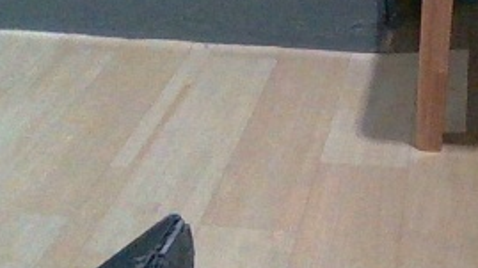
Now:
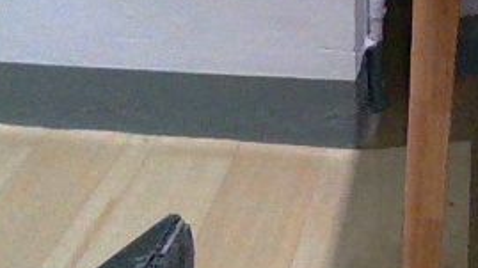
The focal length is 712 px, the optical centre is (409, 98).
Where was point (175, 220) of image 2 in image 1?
on the gripper
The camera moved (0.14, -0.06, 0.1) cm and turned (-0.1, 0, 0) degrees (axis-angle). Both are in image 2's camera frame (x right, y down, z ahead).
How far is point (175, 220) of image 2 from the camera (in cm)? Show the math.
Same point in image 1: it moves with the camera, so can't triangulate
Depth by eye ≈ 9.9 cm
